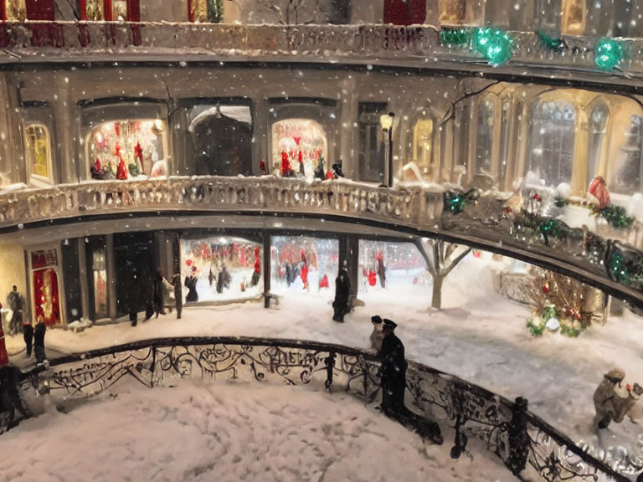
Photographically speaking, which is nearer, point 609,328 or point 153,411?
point 153,411

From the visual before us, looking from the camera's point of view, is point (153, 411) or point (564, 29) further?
point (564, 29)

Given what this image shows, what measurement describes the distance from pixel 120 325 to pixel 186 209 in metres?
5.04

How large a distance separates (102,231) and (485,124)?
13567 mm

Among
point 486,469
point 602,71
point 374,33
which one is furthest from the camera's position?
point 374,33

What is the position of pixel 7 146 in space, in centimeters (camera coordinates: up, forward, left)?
(296, 2297, 989)

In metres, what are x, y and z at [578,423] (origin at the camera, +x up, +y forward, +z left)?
(-4.67, 18.66, -6.55)

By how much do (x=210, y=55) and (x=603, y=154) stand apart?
12.7 meters

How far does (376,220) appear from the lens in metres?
22.1

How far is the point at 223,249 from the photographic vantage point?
26699 mm

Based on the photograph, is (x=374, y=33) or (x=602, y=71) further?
(x=374, y=33)

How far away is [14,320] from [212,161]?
837 cm

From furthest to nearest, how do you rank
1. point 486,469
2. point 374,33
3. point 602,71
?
1. point 374,33
2. point 602,71
3. point 486,469

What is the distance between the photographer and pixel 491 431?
13761mm

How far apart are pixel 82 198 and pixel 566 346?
1583 cm

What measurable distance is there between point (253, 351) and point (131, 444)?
22.2 feet

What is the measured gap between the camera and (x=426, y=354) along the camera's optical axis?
74.3ft

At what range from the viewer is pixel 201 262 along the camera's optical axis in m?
26.7

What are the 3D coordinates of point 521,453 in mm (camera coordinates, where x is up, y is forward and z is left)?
(-3843, 13176, -3601)

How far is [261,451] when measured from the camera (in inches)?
546

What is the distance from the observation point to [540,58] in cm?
1921

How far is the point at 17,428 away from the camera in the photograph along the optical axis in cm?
1476

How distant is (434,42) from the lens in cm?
2089
